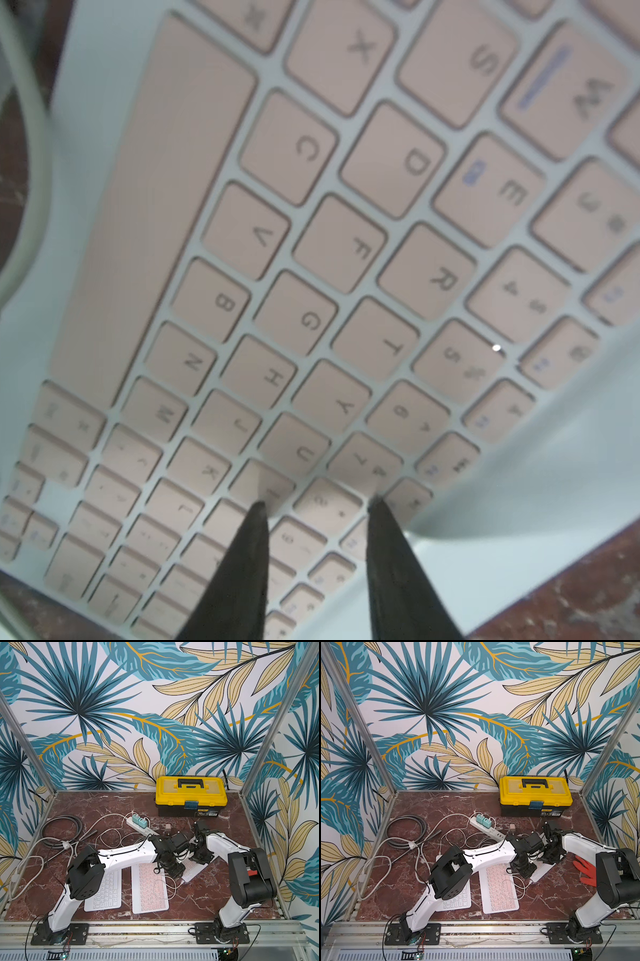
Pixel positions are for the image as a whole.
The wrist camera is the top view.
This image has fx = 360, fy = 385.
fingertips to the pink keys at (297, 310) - 5 cm
